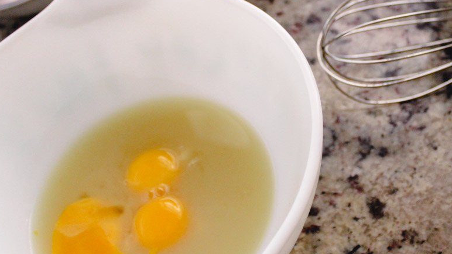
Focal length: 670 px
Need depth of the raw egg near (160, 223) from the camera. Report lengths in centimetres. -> approx. 40 cm
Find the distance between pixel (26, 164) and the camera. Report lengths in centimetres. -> approx. 41 cm
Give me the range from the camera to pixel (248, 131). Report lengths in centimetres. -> approx. 43 cm
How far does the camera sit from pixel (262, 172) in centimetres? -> approx. 41 cm
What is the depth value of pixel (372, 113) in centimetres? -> approx. 45 cm
